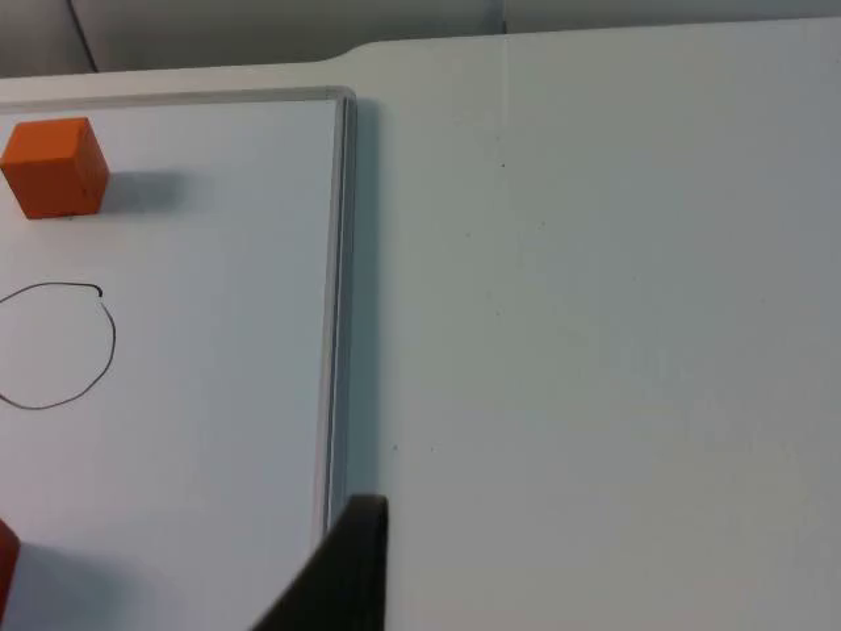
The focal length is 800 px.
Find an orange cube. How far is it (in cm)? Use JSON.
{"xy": [54, 167], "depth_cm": 54.4}
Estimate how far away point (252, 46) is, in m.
0.776
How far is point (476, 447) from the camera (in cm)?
44.3
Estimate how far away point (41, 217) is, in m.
0.575
